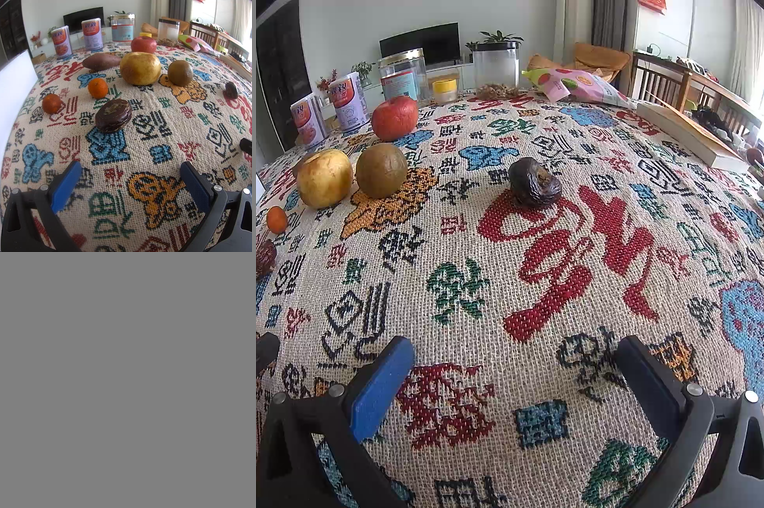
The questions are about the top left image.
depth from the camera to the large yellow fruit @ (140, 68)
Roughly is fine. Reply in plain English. 16cm, roughly.
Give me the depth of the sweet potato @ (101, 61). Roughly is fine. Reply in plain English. The depth is 21cm.
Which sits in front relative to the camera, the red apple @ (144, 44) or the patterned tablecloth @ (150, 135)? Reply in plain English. the patterned tablecloth
